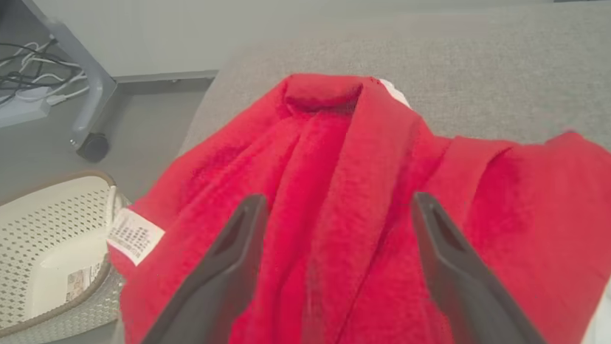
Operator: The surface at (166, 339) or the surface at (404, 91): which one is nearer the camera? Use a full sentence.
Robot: Of the surface at (166, 339) and the surface at (404, 91), the shallower in depth is the surface at (166, 339).
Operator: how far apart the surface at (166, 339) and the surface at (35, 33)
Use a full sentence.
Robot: A straight line from the surface at (166, 339) to the surface at (35, 33) would be 152.7 centimeters long.
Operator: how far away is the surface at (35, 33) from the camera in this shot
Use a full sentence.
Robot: Relative to the camera, the surface at (35, 33) sits at a depth of 124.2 centimeters.
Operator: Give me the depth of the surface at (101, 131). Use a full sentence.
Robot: The camera sees the surface at (101, 131) at a depth of 87.4 centimeters.
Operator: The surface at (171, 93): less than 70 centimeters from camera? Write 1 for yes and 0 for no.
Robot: 0
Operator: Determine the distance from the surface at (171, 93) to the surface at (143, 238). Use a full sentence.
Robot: Between the surface at (171, 93) and the surface at (143, 238), the distance is 77.4 centimeters.
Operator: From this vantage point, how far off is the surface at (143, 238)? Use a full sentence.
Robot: The range from the camera to the surface at (143, 238) is 19.4 centimeters.
